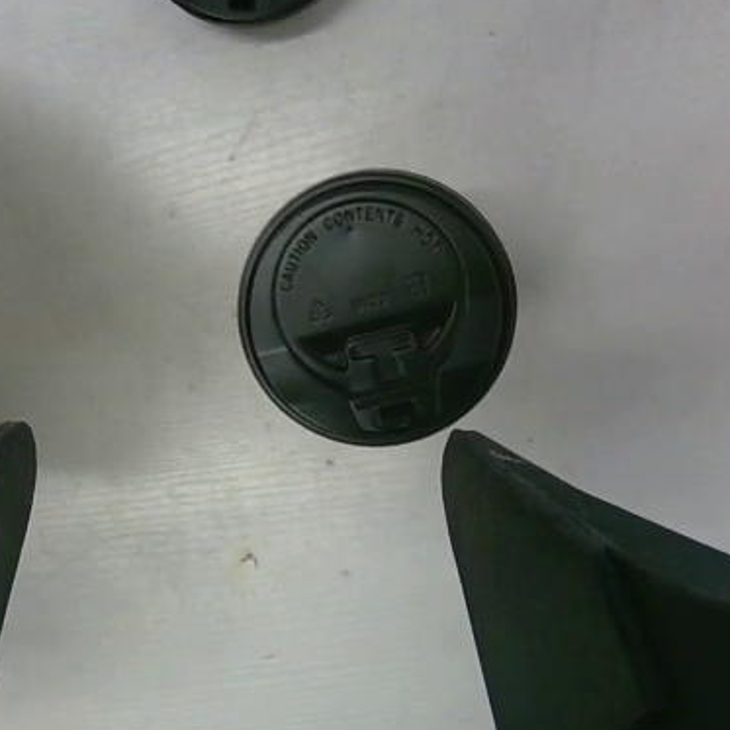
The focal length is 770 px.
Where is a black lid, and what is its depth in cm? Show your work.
Position in the image: (378, 284)
Opposite edges: (255, 369), (502, 245)
Span in the image = sqrt((502 - 255)**2 + (369 - 245)**2) = 276 px
Actual span ~ 8.5 cm
Depth = focal length * actual span / span in the image = 770 * 8.5 / 276 = 23.7 cm
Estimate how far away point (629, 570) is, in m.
0.08
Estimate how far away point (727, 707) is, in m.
0.06
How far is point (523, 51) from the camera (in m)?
0.31
